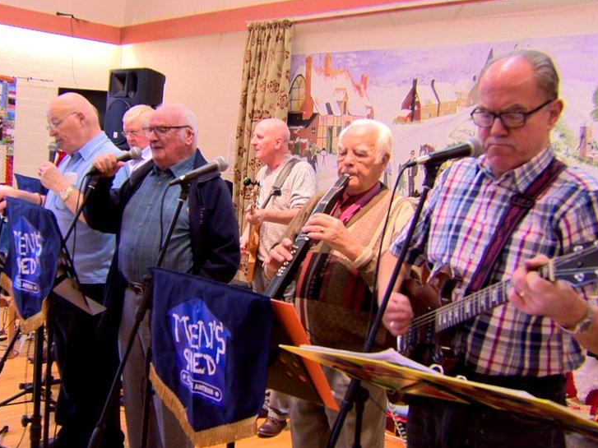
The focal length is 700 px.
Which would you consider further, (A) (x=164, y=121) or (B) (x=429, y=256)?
(A) (x=164, y=121)

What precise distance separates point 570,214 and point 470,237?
0.27 metres

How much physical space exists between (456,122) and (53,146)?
308 centimetres

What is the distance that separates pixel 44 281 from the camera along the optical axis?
2.92 metres

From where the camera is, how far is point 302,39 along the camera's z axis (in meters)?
6.86

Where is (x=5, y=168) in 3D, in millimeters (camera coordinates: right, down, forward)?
(-3625, -691, 8638)

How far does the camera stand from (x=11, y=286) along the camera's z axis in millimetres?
3082

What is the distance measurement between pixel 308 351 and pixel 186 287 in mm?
732

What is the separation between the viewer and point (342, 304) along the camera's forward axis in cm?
250

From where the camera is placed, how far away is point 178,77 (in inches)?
335

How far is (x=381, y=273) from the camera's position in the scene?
219 centimetres

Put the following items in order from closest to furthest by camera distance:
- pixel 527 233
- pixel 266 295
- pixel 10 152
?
pixel 527 233 < pixel 266 295 < pixel 10 152

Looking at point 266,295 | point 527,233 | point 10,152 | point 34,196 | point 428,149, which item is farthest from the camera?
point 10,152

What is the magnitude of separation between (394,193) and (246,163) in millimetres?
4890

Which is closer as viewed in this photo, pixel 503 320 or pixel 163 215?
pixel 503 320

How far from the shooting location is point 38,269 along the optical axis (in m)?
2.94

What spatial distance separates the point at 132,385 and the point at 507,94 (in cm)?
213

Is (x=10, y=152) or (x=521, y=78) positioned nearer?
(x=521, y=78)

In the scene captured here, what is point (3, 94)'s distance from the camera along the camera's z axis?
8529 mm

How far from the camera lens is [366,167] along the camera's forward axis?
2.65 metres

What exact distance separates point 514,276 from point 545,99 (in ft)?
1.68

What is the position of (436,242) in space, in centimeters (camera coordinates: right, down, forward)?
(38, 5, 193)

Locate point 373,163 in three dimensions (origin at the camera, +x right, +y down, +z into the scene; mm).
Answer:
(280, -230, 2653)
